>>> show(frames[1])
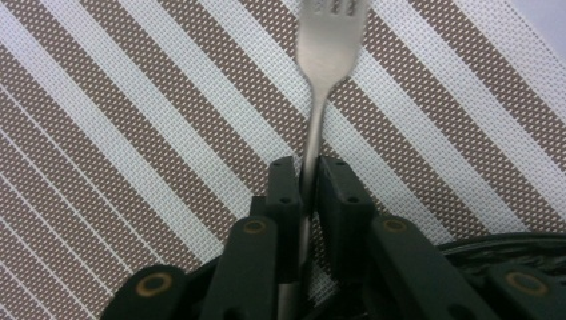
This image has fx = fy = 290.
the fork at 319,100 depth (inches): 3.8
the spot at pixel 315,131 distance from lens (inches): 3.8
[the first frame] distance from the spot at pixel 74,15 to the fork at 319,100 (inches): 4.1
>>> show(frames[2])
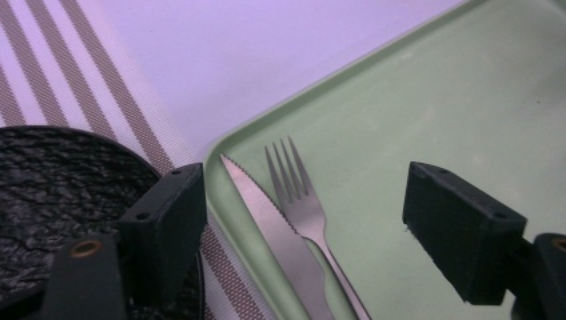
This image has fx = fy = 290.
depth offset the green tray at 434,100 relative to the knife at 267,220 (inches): 1.8
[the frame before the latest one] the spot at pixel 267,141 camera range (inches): 4.4
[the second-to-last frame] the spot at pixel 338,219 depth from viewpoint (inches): 2.9
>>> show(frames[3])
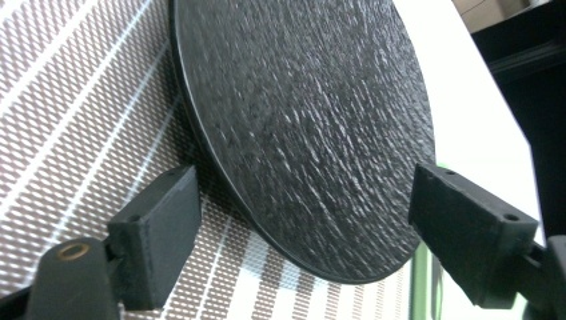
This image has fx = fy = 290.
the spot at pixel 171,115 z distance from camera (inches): 4.2
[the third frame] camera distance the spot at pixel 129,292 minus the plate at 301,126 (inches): -3.2
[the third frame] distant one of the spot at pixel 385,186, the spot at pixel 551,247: spot at pixel 385,186
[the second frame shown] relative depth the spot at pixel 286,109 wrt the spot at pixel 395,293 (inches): 1.5
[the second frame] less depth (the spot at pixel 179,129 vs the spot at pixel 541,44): spot at pixel 179,129
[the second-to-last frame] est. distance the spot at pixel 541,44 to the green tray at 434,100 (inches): 5.2
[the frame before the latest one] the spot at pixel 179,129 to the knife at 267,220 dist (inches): 3.6
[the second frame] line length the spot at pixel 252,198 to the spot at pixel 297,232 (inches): 1.4
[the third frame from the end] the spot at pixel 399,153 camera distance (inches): 4.4
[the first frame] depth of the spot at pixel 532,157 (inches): 4.3
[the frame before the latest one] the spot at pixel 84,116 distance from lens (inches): 8.1
